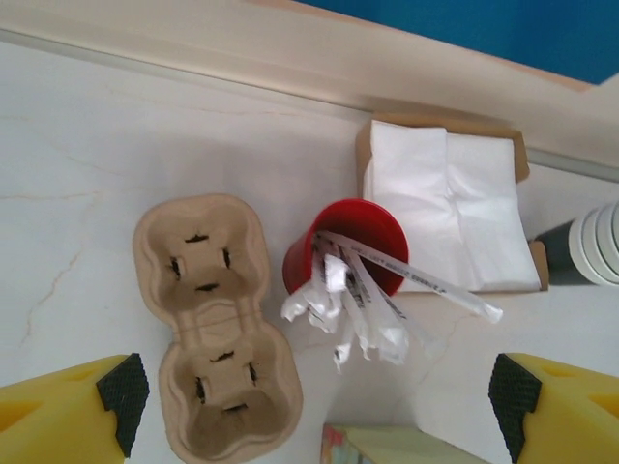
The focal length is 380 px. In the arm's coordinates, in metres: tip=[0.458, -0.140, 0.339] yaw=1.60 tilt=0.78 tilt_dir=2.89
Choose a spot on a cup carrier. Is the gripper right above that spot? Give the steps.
Cup carrier: pixel (216, 319)
Spot straight below the gripper: (236, 355)
Offset right in the picture ~ -0.020 m
Offset up in the picture ~ 0.028 m
Picture right, in the arm's axes = (cos(yaw), sin(yaw)) = (cos(1.60), sin(1.60)) = (-0.029, 1.000)
Picture up, in the arm's axes = (-sin(yaw), cos(yaw)) = (-1.000, -0.029)
Move = offset right * picture right + offset up * picture up = -0.020 * (-0.029, 1.000) + 0.028 * (-1.000, -0.029) = (-0.027, -0.021) m
Target = tip + move = (0.458, -0.140) + (-0.027, -0.021) = (0.431, -0.161) m
Distance to move = sqrt((-0.027)**2 + (-0.021)**2) = 0.034 m
Lined up (within 0.02 m)? 0.034 >= 0.02, so no
